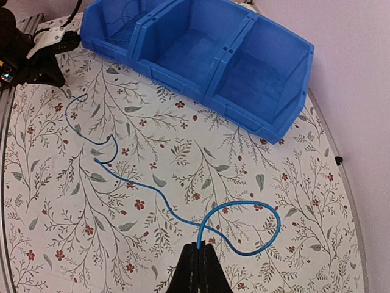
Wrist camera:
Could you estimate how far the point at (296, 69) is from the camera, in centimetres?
41
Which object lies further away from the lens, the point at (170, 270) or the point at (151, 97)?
point at (151, 97)
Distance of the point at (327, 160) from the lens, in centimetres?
40
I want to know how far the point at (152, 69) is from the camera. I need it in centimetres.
35
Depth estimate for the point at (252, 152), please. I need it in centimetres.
38
